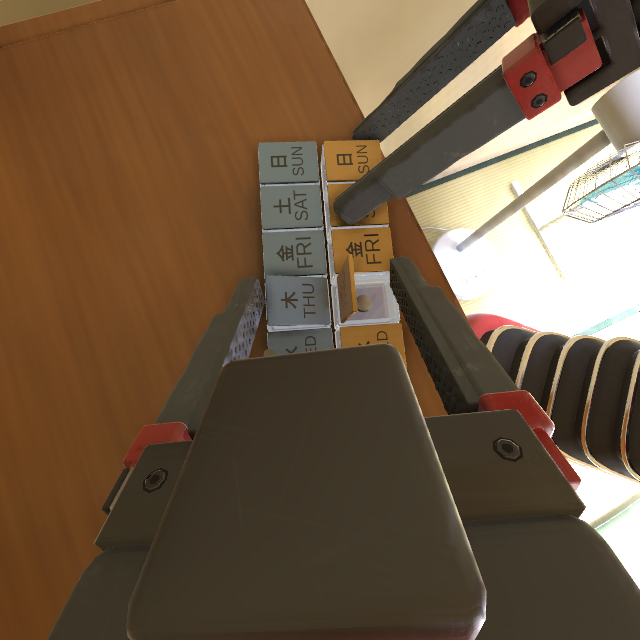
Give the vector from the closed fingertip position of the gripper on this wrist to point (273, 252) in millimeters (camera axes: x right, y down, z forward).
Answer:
(-32, -21, 21)

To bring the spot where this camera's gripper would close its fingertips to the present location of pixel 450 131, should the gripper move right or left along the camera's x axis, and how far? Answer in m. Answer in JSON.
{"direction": "right", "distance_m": 0.052}

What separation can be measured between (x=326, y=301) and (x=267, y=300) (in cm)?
3.7

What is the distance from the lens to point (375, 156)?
0.668ft

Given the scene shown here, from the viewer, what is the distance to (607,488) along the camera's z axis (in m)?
1.182

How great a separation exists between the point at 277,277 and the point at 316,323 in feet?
0.117

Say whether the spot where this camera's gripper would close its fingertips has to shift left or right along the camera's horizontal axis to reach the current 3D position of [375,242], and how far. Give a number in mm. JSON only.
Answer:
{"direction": "right", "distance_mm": 33}

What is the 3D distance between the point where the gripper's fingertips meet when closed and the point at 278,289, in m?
0.028

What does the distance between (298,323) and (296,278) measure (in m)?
0.028

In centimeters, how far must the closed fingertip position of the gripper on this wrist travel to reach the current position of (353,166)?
9.1

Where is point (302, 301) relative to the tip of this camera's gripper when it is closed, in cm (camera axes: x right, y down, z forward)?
(-1.3, 1.1, 1.2)

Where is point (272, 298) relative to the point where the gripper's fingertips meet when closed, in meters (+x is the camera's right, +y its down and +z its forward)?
(-0.030, 0.009, 0.006)

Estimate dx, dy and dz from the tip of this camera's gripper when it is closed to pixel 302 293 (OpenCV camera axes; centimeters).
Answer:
(-1.3, 0.6, 1.3)

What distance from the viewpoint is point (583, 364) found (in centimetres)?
79.3

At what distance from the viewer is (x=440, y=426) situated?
0.197 ft

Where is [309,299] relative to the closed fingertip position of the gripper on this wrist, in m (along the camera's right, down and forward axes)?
(-0.009, 0.009, 0.014)

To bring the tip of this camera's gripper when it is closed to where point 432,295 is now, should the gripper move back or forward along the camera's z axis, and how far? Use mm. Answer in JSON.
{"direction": "back", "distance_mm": 46}

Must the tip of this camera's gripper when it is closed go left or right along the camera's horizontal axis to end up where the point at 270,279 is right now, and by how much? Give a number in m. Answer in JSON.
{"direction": "left", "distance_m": 0.032}

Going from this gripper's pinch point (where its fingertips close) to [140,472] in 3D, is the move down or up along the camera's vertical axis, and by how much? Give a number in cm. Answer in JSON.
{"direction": "down", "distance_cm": 5.3}

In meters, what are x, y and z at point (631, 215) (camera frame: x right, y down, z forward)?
(1.445, -0.485, 1.388)
